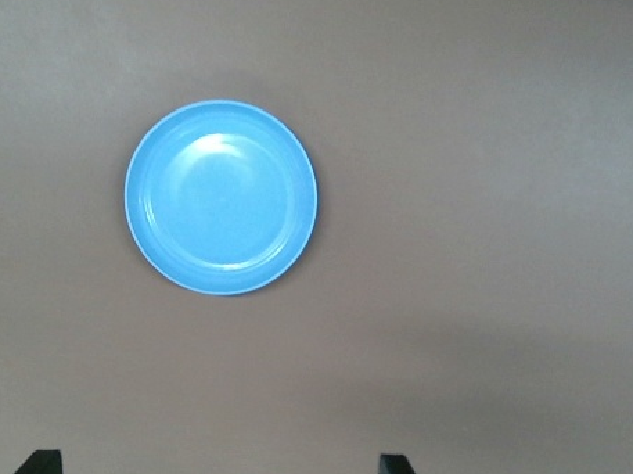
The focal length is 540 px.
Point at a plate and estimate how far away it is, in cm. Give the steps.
Location: (222, 198)
Endpoints: (220, 100), (220, 294)
Size in pixels = 294 - 100 = 194 px
Actual size ≈ 20.0 cm
Depth = focal length × actual size / size in pixels = 540 × 20.0 / 194 = 55.7 cm
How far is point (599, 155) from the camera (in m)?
0.549
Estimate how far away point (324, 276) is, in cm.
58.3
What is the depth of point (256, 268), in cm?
57.2
